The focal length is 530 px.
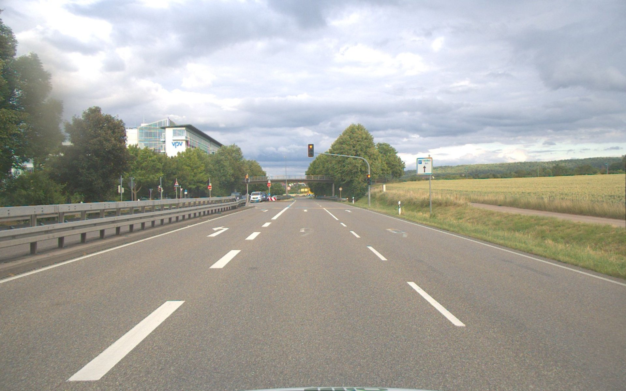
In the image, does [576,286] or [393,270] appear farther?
[393,270]

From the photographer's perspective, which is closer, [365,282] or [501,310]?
[501,310]

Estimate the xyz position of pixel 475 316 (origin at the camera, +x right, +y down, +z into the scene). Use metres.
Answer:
(1.95, 1.47, 6.52)

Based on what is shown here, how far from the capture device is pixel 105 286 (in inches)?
329

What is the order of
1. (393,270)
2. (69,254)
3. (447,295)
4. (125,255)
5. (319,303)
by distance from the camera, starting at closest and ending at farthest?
(319,303) → (447,295) → (393,270) → (69,254) → (125,255)

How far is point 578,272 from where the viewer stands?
10.2 m

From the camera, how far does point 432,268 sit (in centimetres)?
1074

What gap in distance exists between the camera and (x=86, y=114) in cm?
4665

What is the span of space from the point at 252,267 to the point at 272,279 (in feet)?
5.35

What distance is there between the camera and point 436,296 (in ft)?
25.4

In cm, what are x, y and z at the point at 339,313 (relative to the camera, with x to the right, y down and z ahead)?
(27, 146, 667)

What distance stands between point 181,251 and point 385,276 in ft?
20.5

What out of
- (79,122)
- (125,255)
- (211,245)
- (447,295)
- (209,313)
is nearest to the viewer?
(209,313)

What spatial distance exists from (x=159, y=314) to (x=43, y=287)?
304 cm

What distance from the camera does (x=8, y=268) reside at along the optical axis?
31.1 feet

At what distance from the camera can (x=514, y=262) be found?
11.7 m

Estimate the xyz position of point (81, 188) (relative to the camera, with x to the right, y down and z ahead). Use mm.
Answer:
(-20594, -327, 45749)

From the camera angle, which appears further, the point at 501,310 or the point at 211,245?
the point at 211,245

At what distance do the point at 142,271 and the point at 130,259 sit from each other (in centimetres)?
196

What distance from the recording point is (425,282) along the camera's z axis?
29.7 ft

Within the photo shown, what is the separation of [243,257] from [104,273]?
127 inches

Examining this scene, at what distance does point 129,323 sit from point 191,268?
4.53 meters

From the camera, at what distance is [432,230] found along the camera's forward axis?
70.4 ft
